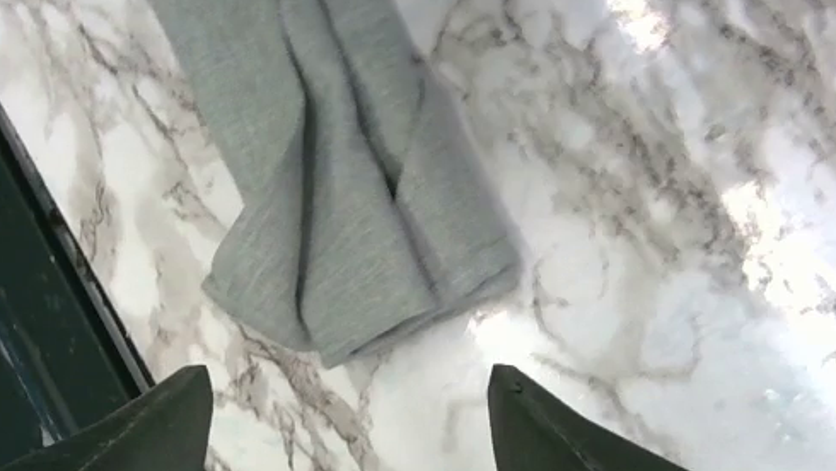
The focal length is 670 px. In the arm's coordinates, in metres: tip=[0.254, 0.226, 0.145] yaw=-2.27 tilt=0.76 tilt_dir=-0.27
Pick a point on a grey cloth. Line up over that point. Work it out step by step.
Grey cloth: pixel (367, 234)
Spot straight below the gripper: (482, 282)
Error right in the picture ≈ -0.045 m
Error up in the picture ≈ 0.020 m
Picture right, in the arm's axes = (cos(yaw), sin(yaw)) = (cos(-2.27), sin(-2.27)) = (-0.644, -0.765)
Picture up, in the arm's axes = (-sin(yaw), cos(yaw)) = (0.765, -0.644)
Move = error right · picture right + error up · picture up = -0.045 · (-0.644, -0.765) + 0.020 · (0.765, -0.644) = (0.044, 0.022) m
Target = tip + move = (0.254, 0.226) + (0.044, 0.022) = (0.298, 0.248) m
Length of the move = √(0.044² + 0.022²) = 0.049 m
Lined up to begin with (within 0.02 m)? 0.049 ≥ 0.02, so no
